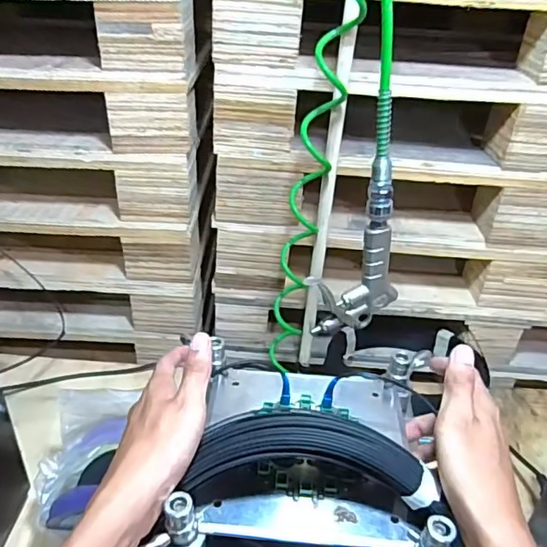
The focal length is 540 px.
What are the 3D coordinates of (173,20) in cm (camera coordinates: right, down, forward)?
(-14.0, -34.9, 75.8)

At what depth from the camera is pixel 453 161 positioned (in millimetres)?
839

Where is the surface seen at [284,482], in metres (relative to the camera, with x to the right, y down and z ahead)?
(0.008, 0.160, 0.406)

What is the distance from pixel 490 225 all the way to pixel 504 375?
12.62 inches

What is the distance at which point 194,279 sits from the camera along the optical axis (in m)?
0.995

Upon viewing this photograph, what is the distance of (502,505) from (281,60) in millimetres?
631

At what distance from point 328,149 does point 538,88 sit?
29.9cm

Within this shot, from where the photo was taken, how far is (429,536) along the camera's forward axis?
0.357 m

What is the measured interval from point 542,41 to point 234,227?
511 millimetres

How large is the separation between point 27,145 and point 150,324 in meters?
0.382

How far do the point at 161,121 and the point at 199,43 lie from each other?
153 millimetres

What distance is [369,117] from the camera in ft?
3.659

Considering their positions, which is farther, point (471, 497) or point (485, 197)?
point (485, 197)

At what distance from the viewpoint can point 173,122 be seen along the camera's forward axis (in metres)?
0.834

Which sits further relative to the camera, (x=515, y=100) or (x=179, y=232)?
(x=179, y=232)

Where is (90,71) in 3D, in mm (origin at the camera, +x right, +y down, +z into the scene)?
(-269, -295, 798)

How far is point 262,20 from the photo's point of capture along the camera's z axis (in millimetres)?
746

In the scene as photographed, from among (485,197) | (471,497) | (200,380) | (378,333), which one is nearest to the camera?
(471,497)

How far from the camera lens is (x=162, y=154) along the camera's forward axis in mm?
859

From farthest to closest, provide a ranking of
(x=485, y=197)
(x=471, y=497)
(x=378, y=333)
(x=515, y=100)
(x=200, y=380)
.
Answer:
(x=378, y=333), (x=485, y=197), (x=515, y=100), (x=200, y=380), (x=471, y=497)

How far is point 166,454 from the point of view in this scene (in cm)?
35.7

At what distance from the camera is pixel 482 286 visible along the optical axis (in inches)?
36.84

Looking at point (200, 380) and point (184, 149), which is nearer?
point (200, 380)
